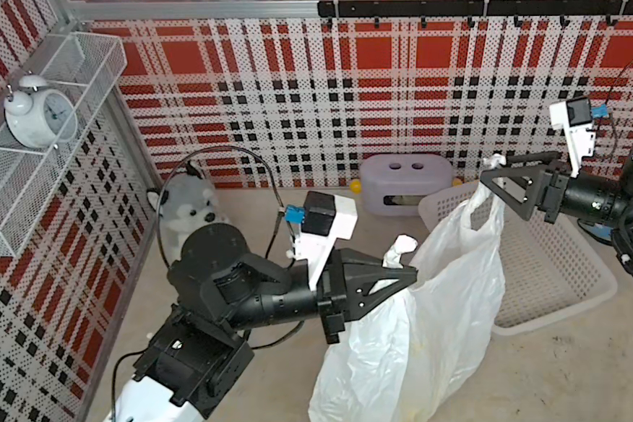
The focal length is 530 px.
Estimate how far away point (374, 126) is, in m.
1.164
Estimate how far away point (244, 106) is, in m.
1.101
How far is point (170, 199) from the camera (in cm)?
94.7
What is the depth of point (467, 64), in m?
1.040
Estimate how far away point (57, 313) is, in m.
0.902
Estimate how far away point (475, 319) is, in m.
0.743
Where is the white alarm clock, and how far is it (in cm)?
(40, 116), 70.8 cm
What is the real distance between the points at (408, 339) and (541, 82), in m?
0.709
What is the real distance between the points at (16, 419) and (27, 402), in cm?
3.3
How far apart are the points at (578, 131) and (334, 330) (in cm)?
37.1
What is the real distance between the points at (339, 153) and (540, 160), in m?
0.605
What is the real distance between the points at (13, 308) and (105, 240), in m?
0.276
